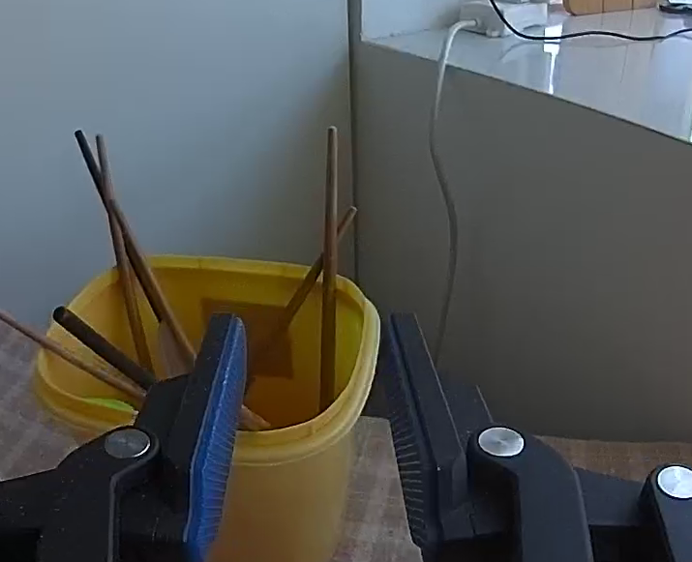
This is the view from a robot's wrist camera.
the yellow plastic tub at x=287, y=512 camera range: 9.5 in
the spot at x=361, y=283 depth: 26.3 in
